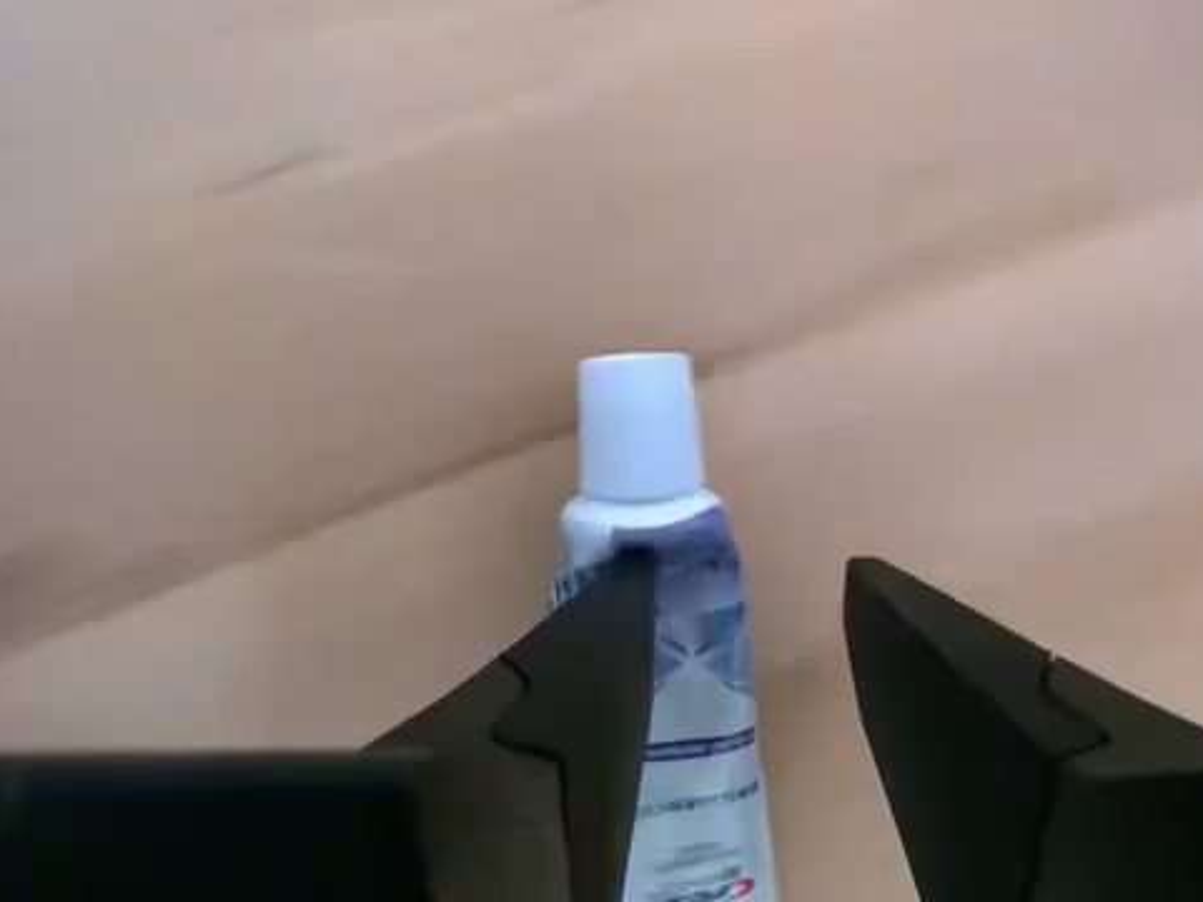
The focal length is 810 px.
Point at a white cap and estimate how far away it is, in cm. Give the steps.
Location: (637, 387)
Opposite edges: (641, 354), (641, 502)
Span in the image = 502 - 354 = 148 px
Actual span ≈ 2.1 cm
Depth = focal length * actual span / span in the image = 810 * 2.1 / 148 = 11.5 cm
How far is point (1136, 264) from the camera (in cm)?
13.3
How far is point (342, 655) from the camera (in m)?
0.123
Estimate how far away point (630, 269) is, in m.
0.123
